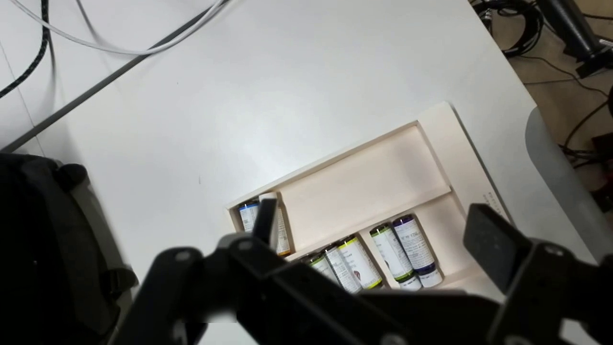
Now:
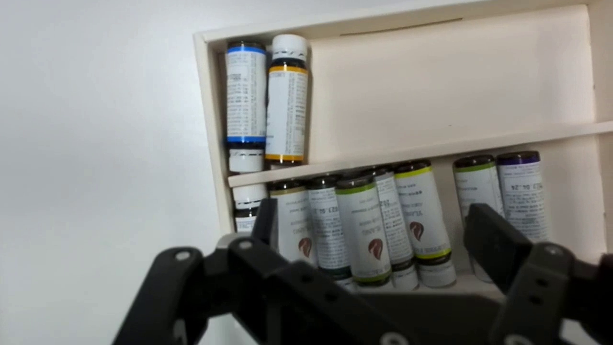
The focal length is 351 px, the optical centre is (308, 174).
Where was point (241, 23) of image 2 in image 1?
[244, 190]
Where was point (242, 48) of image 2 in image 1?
[245, 207]
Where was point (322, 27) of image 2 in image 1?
[280, 184]
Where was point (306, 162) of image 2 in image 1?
[294, 251]
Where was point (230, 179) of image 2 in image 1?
hidden
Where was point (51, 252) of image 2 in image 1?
hidden
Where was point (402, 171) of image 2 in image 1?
[341, 244]
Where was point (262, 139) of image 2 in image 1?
hidden
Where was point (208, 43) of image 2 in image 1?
[229, 209]
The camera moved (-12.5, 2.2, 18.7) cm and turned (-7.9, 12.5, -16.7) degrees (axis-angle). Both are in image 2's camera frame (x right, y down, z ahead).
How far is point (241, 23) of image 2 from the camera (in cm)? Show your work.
Same point in image 1: (244, 190)
Lens distortion: small
Corrected for the turn = (244, 190) rotated by (7.9, -12.5, 16.7) degrees = (166, 109)
Parallax in y = 109 - 23 = 86 px
Pixels from centre = 109 - 174 = -65 px
Depth = (focal length * move down - pixels from centre * move ahead) / parallax = (351 * 2.2 - (-65) * 18.7) / 86 = (772.2 - (-1215.5)) / 86 = 1987.7 / 86 = 23.1 cm
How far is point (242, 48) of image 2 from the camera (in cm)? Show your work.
Same point in image 1: (245, 207)
Lens distortion: small
Corrected for the turn = (245, 207) rotated by (7.9, -12.5, 16.7) degrees = (162, 127)
Parallax in x = 162 - 242 = -80 px
Pixels from centre = 162 - 308 = -146 px
Depth = (focal length * move right - pixels from centre * move ahead) / parallax = (351 * (-12.5) - (-146) * 18.7) / (-80) = (-4387.5 - (-2730.2)) / (-80) = -1657.3 / (-80) = 20.7 cm
